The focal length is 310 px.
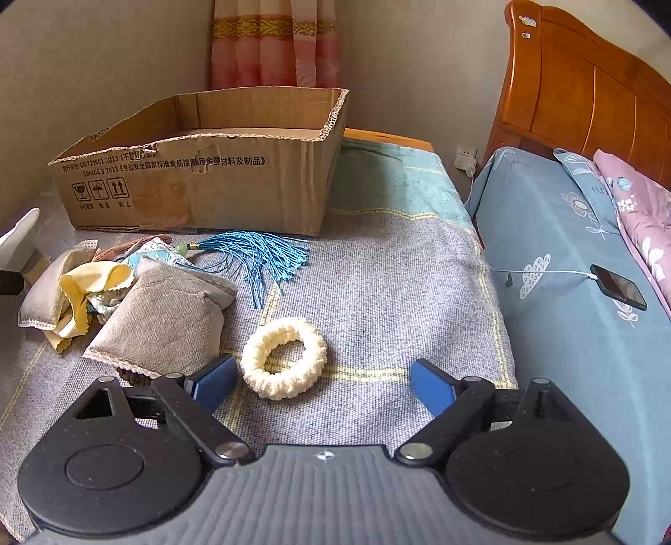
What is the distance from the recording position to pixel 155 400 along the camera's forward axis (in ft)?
0.265

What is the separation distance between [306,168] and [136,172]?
0.432 ft

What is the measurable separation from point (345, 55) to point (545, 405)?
124.4cm

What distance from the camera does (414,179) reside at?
32.1 cm

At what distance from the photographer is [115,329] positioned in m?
0.121

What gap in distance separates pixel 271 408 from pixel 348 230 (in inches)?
5.81

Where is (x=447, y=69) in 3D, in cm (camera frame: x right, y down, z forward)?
(45.7, -82.2, 89.5)

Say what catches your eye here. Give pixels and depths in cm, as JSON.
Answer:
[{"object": "blanket", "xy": [399, 294], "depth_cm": 19.9}]

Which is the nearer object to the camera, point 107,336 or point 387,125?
point 107,336

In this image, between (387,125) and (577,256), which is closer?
(577,256)

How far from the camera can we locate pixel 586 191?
64.2cm

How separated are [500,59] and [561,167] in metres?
0.468

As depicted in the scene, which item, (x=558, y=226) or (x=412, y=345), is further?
(x=558, y=226)

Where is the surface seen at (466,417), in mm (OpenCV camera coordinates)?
(36, 33, 69)

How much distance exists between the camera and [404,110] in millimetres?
1050

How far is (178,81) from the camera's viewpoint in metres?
0.582

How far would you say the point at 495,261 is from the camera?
2.654 feet

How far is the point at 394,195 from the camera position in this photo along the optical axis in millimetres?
288
